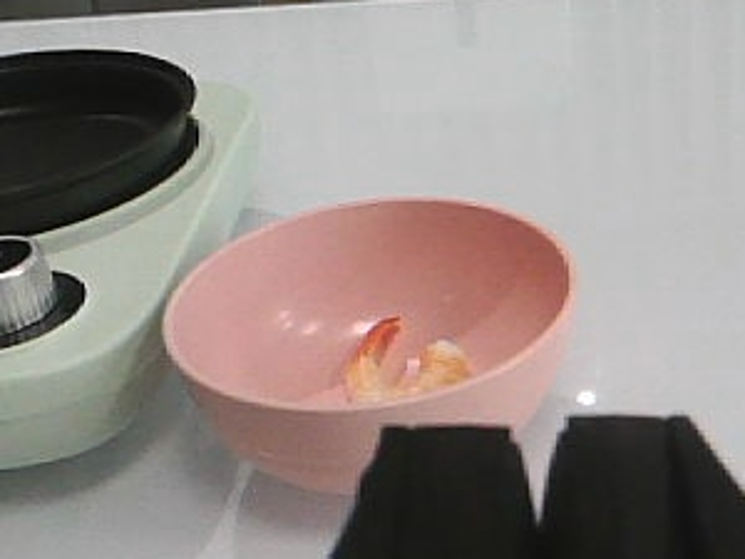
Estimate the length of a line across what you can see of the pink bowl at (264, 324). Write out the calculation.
Real span ≈ 12.8 cm
Edges: (197, 400), (567, 260)
Span in the image = √((567 − 197)² + (400 − 260)²) = 396 px
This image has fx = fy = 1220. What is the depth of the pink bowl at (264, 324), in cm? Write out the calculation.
Distance from the camera = focal length × real span / span in the image = 1220 × 12.8 / 396 = 39.4 cm
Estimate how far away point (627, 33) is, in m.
0.793
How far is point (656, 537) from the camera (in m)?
0.095
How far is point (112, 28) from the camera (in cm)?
86.7
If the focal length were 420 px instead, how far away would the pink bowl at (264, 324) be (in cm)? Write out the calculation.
Distance from the camera = focal length × real span / span in the image = 420 × 12.8 / 396 = 13.6 cm
